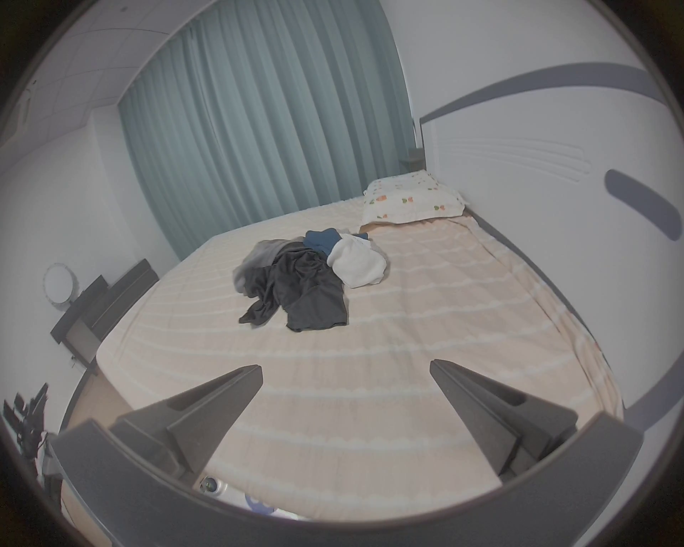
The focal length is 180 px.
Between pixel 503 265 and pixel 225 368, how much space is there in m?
0.715

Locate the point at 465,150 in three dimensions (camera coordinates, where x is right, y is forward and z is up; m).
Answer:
(0.459, 0.519, 0.457)

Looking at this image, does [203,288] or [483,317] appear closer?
[483,317]

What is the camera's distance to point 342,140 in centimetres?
128.8

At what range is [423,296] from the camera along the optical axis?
1.260 ft

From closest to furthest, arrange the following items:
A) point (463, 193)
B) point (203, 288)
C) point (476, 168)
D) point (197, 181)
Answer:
point (476, 168) < point (463, 193) < point (203, 288) < point (197, 181)

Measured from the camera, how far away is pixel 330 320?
15.27 inches

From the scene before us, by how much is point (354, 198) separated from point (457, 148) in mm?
743

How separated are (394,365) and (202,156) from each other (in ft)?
7.604

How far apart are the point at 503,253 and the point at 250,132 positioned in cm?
193.2

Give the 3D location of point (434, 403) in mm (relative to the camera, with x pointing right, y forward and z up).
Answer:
(133, 212, -184)

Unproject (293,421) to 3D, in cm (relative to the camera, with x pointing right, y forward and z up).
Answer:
(-7.5, 23.8, -23.1)

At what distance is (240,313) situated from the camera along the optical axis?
0.501 metres

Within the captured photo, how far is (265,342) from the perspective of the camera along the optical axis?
15.38 inches

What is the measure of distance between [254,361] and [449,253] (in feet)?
1.873

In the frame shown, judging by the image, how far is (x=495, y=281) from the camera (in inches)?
13.81

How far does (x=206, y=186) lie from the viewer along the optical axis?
160.1 cm

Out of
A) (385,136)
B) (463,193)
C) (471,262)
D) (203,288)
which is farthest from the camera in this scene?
(385,136)

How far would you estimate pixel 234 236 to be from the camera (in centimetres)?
129.3

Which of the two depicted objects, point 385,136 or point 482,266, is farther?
point 385,136

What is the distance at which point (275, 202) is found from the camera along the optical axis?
165.5 cm

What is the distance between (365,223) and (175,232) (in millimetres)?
2788

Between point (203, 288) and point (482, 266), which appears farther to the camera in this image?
point (203, 288)
